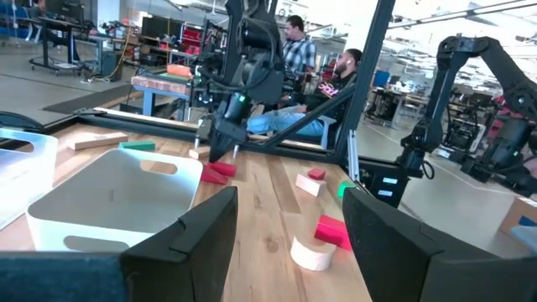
Input: Estimate how much forward motion is left before the fingertips draw even with the red block located at (331,231).
Output: 26.8 centimetres.
Input: Determine the left-right offset of the red block located at (331,231) from the fingertips.
Output: Right: 8.5 centimetres.
Input: Which way in the onboard image, up or down, gets the tool pointing at the red block located at (331,231)?
Output: Down.
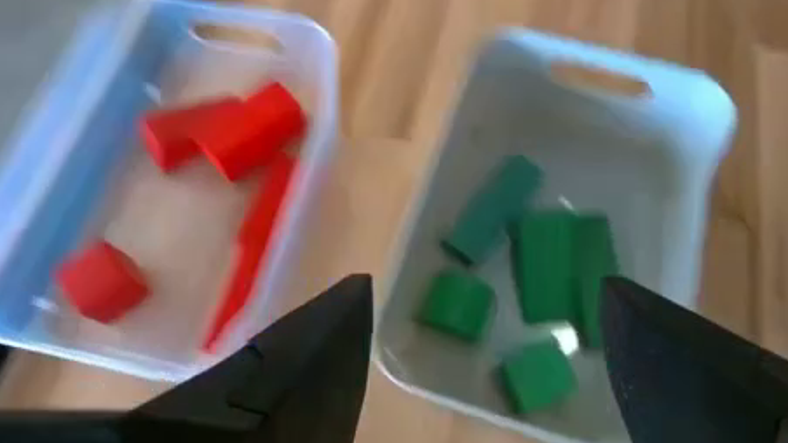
Input: Estimate how much forward motion is left before the fingertips draw even with the green block located at (499,201).
Output: 21.8 centimetres.
Input: Determine the left-right offset of the green block located at (499,201) from the fingertips.
Output: Right: 2.2 centimetres.
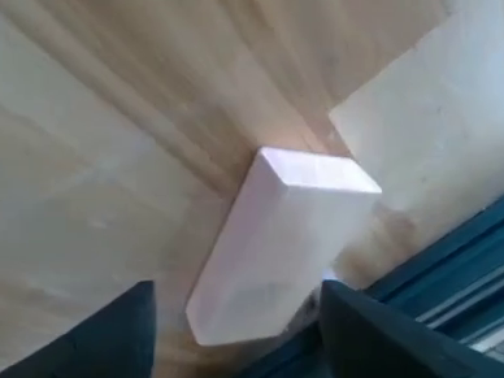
Input: Determine the left-right offset of the wooden block located at (308,194) from the fingertips.
Output: Right: 1.5 centimetres.
